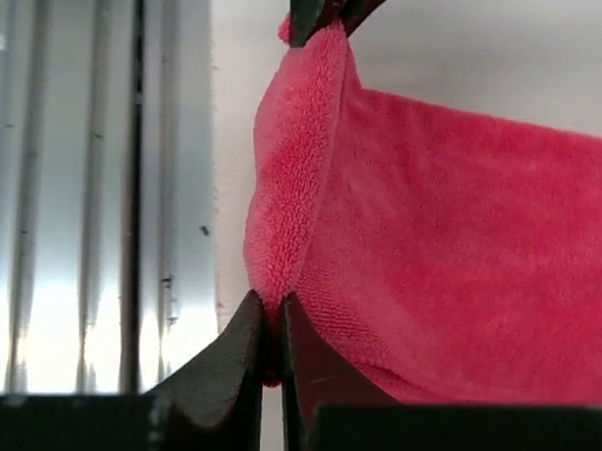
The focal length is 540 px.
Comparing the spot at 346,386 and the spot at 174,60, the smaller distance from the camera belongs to the spot at 346,386.
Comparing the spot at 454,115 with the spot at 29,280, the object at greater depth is the spot at 454,115.
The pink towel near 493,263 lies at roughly 11 in from the camera.
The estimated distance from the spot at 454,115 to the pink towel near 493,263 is 3 in.
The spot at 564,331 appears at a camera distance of 10 in.
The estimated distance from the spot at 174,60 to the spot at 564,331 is 9 in.
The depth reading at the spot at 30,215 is 10 in.
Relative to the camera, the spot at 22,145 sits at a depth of 10 in.
